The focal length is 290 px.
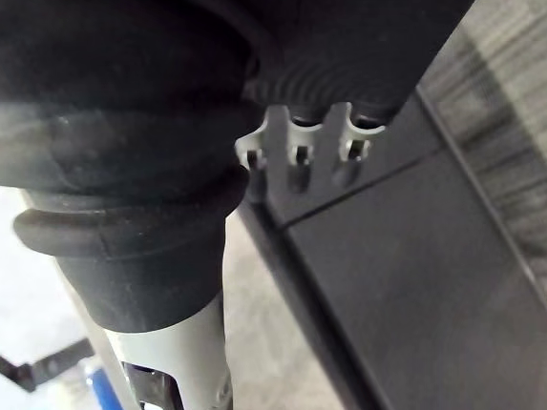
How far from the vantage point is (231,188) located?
0.219ft

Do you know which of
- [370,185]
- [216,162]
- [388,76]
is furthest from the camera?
[370,185]

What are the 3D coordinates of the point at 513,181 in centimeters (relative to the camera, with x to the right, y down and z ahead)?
(49.3, -4.8, 59.1)

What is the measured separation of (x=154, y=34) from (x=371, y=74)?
64 millimetres

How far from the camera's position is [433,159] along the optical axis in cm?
45.8

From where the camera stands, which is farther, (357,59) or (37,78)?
(357,59)

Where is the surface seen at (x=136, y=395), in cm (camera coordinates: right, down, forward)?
(-3.6, 5.0, 7.2)

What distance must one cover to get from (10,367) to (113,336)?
2.116 feet

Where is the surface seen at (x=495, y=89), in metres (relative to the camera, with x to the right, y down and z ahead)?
(0.428, -0.223, 0.562)

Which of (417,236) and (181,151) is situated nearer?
(181,151)

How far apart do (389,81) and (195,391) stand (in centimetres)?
10.5

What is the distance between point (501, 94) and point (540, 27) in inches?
4.59

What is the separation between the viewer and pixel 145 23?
0.134 ft

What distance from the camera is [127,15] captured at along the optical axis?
0.039 metres

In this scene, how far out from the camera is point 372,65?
82 millimetres

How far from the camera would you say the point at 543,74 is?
1.636 feet

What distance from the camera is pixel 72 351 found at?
487mm

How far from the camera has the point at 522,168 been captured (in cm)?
57.0

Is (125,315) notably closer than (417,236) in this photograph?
Yes

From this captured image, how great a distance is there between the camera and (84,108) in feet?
0.143

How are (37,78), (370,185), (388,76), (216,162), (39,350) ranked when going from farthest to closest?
(39,350)
(370,185)
(388,76)
(216,162)
(37,78)

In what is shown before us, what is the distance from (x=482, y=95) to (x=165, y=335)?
724 millimetres

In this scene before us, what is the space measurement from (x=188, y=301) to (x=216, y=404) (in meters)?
0.038
